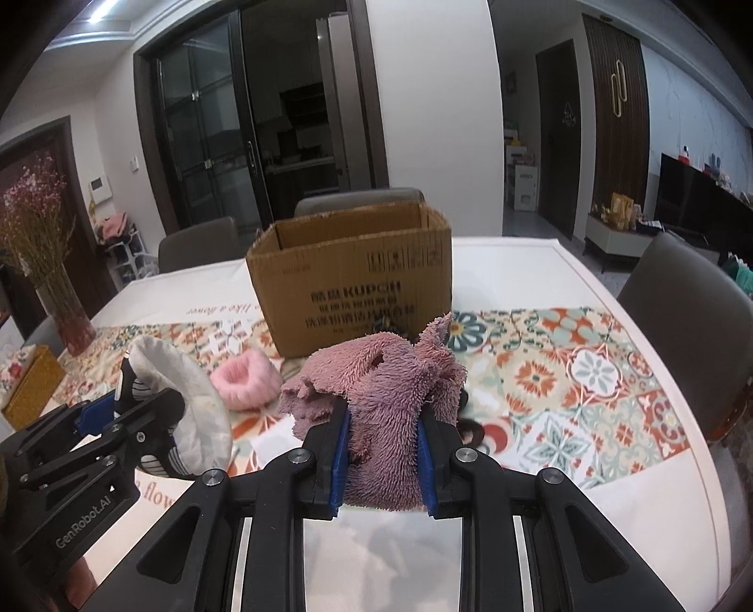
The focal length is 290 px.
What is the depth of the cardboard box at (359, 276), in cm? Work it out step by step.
Physical span ≈ 22.5 cm
Edge pixels: (257, 294), (451, 260)
Span in pixels = √((451 - 257)² + (294 - 260)²) = 197 px
Distance = focal length × physical span / span in pixels = 290 × 22.5 / 197 = 33.1 cm
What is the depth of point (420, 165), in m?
1.265
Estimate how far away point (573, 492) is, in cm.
5.4
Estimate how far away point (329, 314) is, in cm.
34.0
